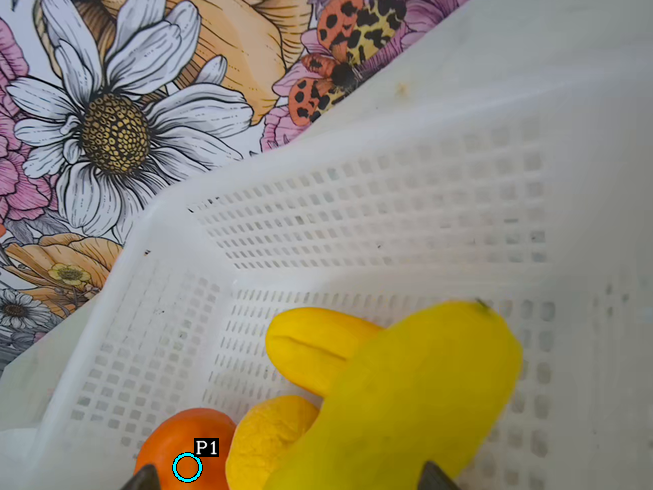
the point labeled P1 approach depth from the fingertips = 7.7 cm
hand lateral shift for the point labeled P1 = 5.8 cm left
